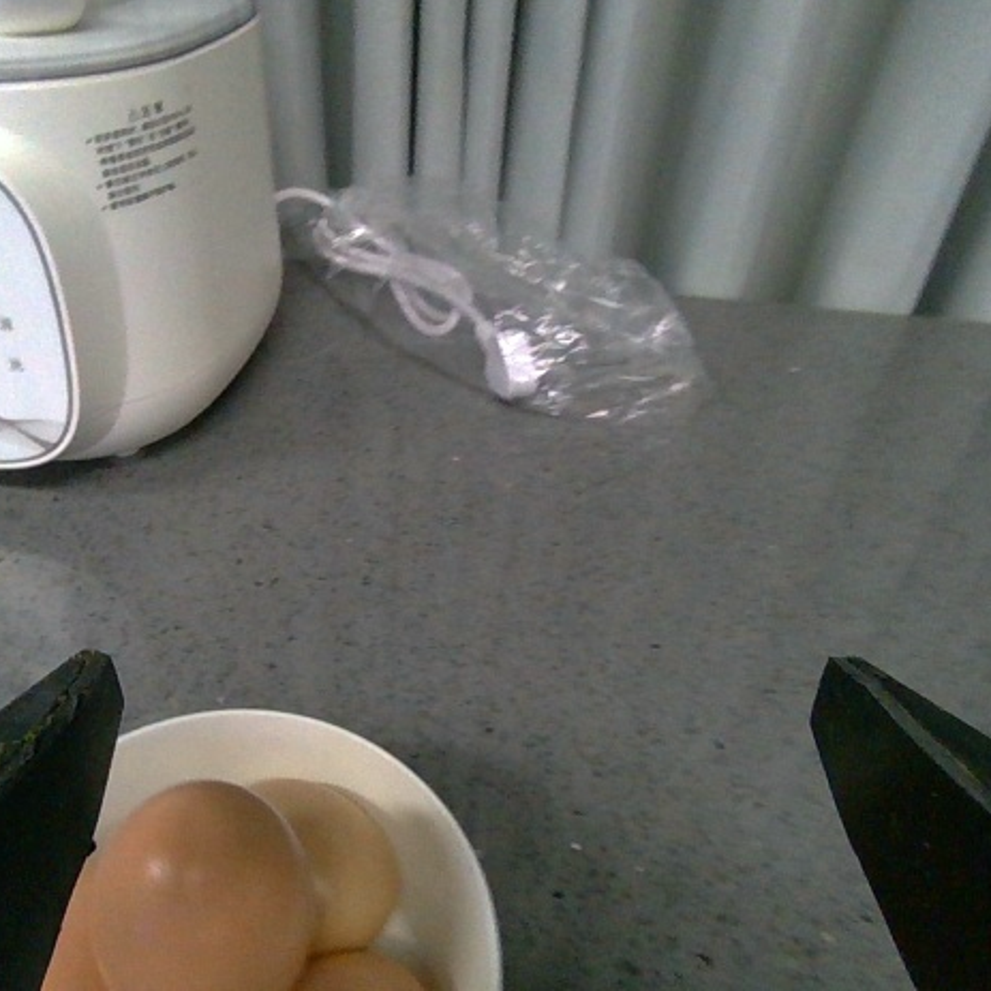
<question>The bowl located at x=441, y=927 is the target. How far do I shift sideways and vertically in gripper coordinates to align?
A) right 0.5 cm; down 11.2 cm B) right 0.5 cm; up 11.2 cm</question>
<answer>A</answer>
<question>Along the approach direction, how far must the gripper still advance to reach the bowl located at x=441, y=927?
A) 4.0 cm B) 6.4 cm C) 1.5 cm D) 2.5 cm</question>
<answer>A</answer>
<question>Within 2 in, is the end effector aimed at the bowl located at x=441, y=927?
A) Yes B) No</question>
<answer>B</answer>
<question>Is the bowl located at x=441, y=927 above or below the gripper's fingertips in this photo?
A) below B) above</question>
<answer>A</answer>
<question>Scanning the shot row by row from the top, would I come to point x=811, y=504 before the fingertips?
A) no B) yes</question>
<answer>B</answer>
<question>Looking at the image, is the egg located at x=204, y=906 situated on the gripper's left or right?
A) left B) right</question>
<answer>A</answer>
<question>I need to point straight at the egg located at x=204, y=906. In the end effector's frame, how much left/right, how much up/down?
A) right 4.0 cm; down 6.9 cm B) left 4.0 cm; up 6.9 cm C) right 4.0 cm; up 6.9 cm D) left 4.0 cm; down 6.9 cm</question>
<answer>D</answer>
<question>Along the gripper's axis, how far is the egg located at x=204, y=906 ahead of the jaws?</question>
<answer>1.6 cm</answer>
